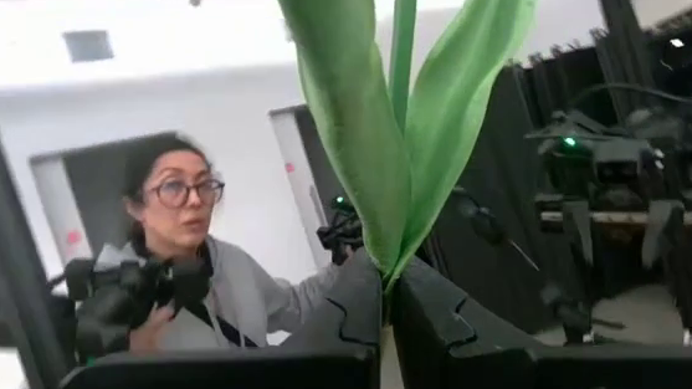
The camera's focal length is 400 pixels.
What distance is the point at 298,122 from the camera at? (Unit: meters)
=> 3.481m
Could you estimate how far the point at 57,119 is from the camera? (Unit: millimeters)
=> 2504mm
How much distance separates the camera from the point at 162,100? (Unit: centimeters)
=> 282.5cm
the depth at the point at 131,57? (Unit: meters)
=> 2.738m
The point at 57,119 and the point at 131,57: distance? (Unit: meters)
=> 0.619m
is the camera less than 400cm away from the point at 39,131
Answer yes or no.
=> yes
